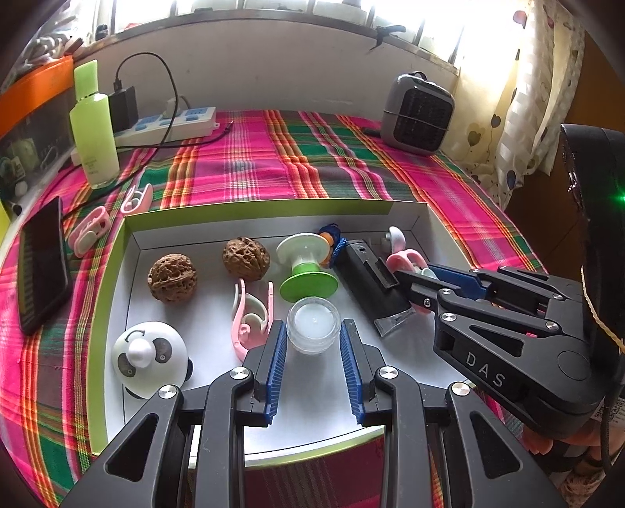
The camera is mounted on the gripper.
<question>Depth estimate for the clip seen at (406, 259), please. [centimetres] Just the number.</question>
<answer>15.2</answer>
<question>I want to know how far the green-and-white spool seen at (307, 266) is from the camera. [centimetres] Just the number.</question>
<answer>13.5</answer>
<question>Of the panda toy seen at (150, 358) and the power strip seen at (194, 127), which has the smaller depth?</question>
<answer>panda toy</answer>
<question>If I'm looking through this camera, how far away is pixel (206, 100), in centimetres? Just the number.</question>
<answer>37.2</answer>
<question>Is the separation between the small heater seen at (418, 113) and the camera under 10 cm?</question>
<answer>Nope</answer>
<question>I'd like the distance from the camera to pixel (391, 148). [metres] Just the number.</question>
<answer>0.346</answer>
